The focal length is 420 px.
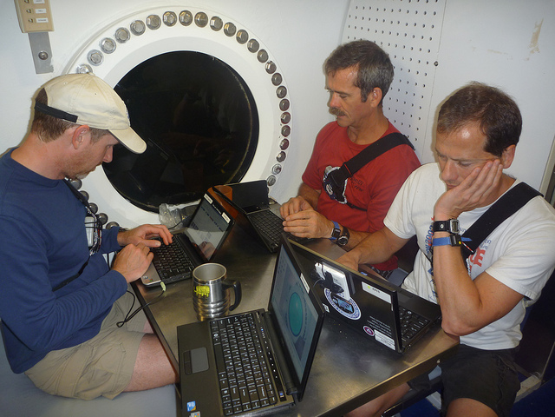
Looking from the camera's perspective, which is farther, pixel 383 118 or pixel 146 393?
pixel 383 118

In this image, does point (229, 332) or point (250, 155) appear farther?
point (250, 155)

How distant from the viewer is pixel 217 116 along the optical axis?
2334 millimetres

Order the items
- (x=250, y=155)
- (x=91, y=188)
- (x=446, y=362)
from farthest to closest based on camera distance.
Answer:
(x=250, y=155), (x=91, y=188), (x=446, y=362)

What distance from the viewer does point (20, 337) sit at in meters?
1.23

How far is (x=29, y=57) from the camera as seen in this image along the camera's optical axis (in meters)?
1.71

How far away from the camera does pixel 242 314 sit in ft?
4.66

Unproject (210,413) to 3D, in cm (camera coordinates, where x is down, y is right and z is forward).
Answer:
(54, -18, 109)

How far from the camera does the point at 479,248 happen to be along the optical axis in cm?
154

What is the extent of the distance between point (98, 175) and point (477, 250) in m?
1.68

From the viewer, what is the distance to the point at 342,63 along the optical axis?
208cm

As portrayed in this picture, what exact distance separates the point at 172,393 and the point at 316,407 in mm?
616

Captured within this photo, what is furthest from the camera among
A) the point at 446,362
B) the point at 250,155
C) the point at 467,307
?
the point at 250,155

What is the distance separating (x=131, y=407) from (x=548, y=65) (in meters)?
1.91

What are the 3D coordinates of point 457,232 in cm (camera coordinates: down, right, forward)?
(8, 63, 146)

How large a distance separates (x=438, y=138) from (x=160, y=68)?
1344 millimetres

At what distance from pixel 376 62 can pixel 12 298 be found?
180cm

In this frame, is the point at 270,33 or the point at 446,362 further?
the point at 270,33

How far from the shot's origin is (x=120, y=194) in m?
2.14

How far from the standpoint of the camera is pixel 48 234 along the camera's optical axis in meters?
1.35

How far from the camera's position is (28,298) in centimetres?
121

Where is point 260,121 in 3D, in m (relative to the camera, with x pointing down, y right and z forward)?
(-0.50, -0.10, 2.41)

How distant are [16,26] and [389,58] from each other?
1717 mm
